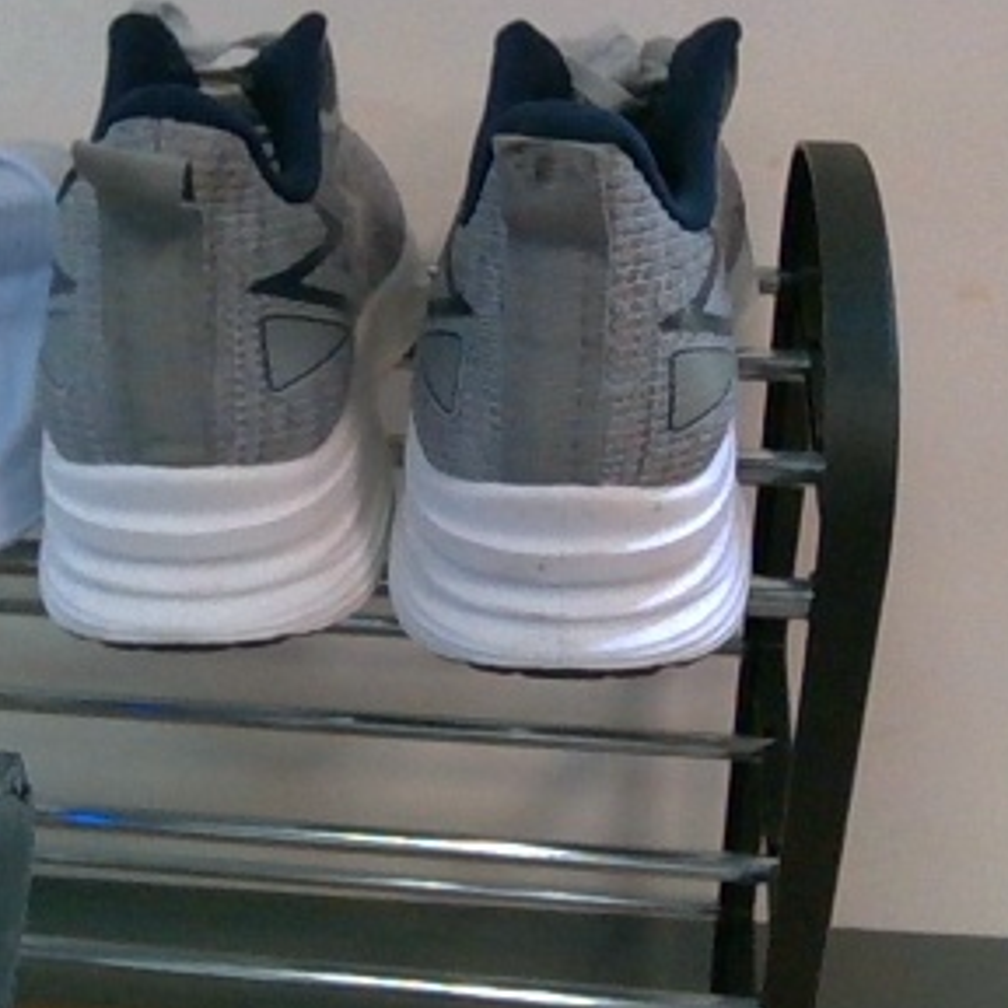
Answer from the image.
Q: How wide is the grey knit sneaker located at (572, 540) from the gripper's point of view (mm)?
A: about 68mm
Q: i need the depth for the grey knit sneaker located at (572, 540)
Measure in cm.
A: about 30cm
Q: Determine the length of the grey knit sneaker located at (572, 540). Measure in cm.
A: about 14cm
